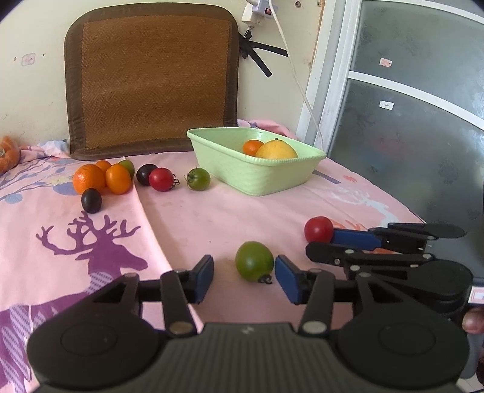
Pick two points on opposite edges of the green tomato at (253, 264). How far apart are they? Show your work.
Physical size: about 3.0 cm
Edge pixels: (252, 282), (256, 241)
Size in the image = sqrt((256 - 252)^2 + (282 - 241)^2) = 41 px
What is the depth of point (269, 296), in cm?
15.7
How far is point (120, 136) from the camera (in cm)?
40.4
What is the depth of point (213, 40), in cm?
39.8
